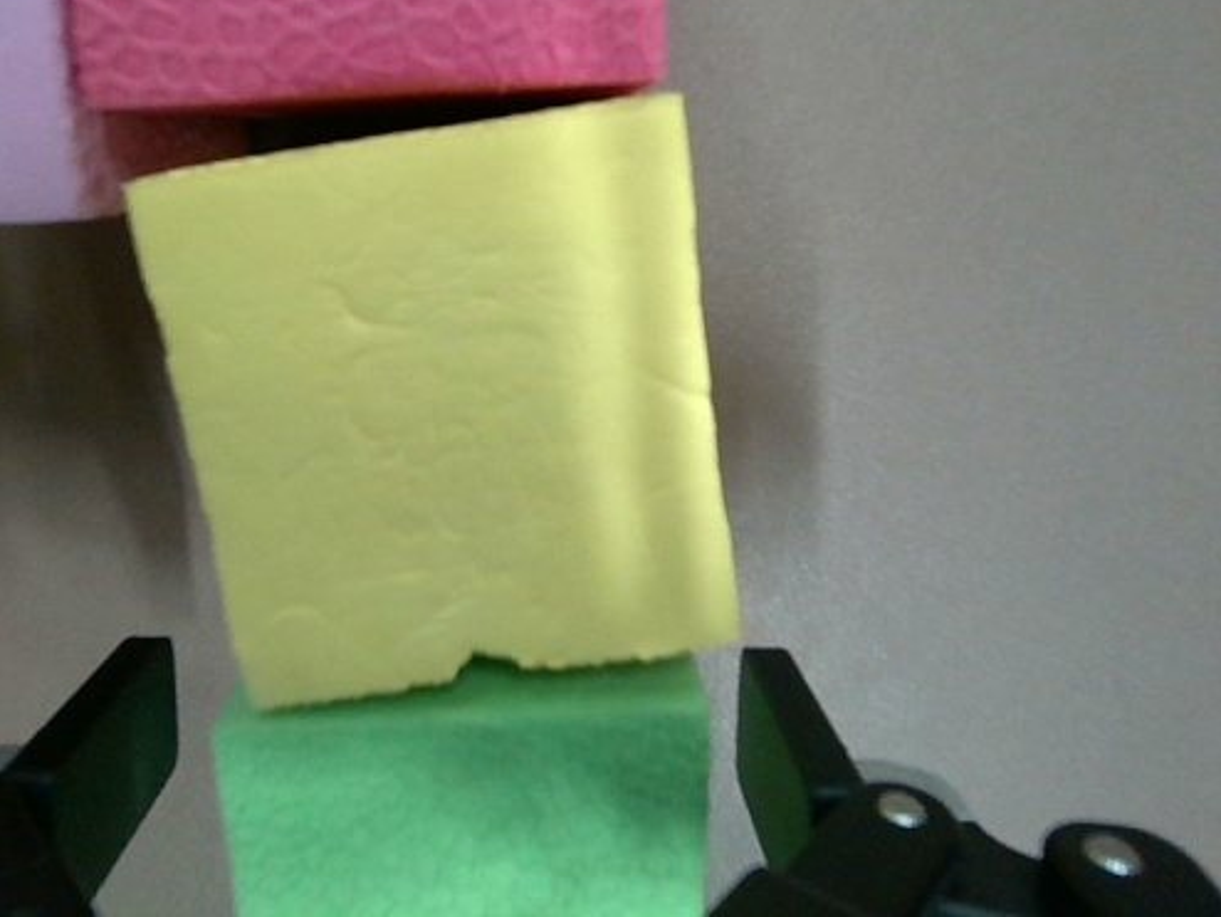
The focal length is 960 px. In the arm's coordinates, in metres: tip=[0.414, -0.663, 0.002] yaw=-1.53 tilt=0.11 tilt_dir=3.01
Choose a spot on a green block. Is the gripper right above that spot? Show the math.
Green block: pixel (507, 792)
Where the gripper would land: (463, 664)
Error right in the picture ≈ 0.010 m
Error up in the picture ≈ 0.019 m, ignoring height (the point only appears below the landing spot because of the viewpoint)
Picture right, in the arm's axes = (cos(yaw), sin(yaw)) = (cos(-1.53), sin(-1.53)) = (0.041, -0.999)
Picture up, in the arm's axes = (-sin(yaw), cos(yaw)) = (0.999, 0.041)
Move = error right × picture right + error up × picture up = 0.010 × (0.041, -0.999) + 0.019 × (0.999, 0.041) = (0.019, -0.009) m
Target = tip + move = (0.414, -0.663) + (0.019, -0.009) = (0.433, -0.672) m
Length of the move = √(0.019² + (-0.009)²) = 0.021 m
Lined up (within 0.02 m)? 0.021 ≥ 0.02, so no
